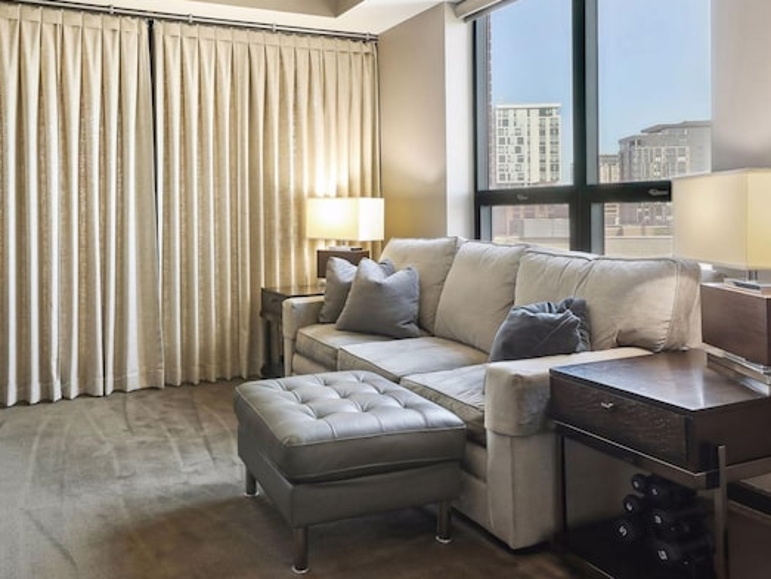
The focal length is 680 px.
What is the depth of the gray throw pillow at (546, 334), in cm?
250.8
